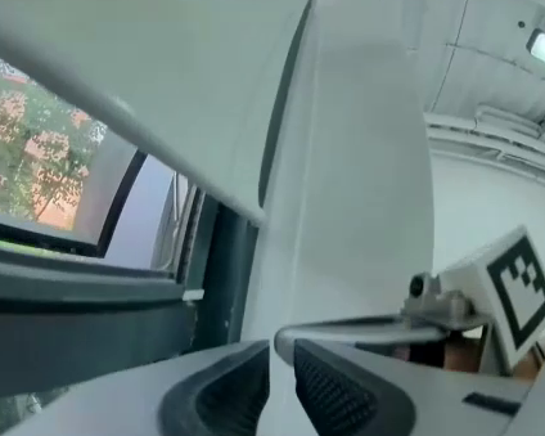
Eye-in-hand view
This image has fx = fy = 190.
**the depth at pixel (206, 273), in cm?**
24.4 centimetres

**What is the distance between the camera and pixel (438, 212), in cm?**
149.0 centimetres

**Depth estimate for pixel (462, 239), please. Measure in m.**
1.337 metres

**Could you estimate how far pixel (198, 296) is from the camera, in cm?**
21.3 centimetres

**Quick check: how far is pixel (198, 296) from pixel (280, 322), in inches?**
4.3 inches

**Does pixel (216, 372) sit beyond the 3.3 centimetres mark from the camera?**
yes

